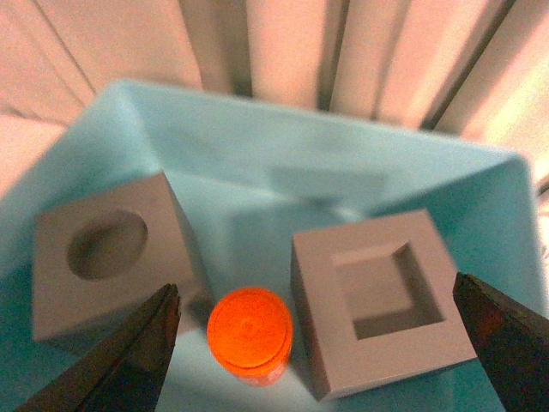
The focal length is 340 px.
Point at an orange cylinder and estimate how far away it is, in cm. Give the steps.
Location: (250, 334)
Opposite edges: (240, 379), (259, 287)
Size in pixels = √((259 − 240)² + (379 − 287)²) = 94 px
Real size ≈ 4.7 cm
Distance = focal length × real size ÷ size in pixels = 340 × 4.7 ÷ 94 = 17.0 cm
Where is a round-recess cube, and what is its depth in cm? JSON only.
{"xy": [106, 253], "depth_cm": 22.0}
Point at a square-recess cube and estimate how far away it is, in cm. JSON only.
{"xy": [379, 295], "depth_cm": 19.6}
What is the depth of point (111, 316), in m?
0.193
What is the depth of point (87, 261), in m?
0.216
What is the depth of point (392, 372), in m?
0.166
